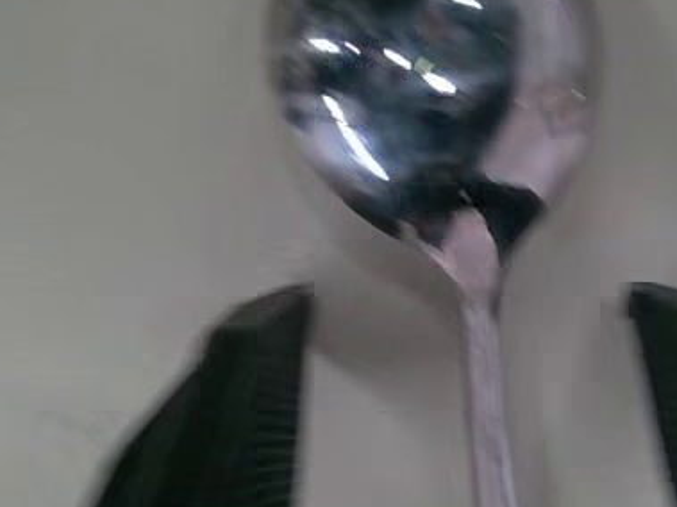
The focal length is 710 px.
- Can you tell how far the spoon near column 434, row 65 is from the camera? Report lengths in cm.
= 8.9
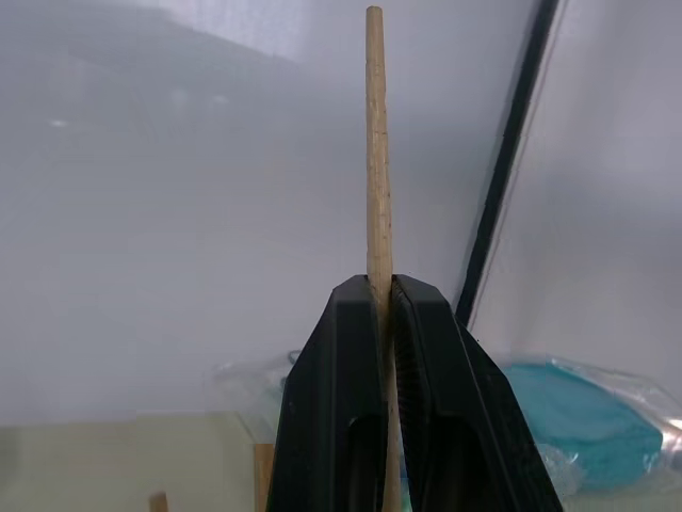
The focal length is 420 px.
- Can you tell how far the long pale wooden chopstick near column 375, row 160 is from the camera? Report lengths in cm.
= 10.0
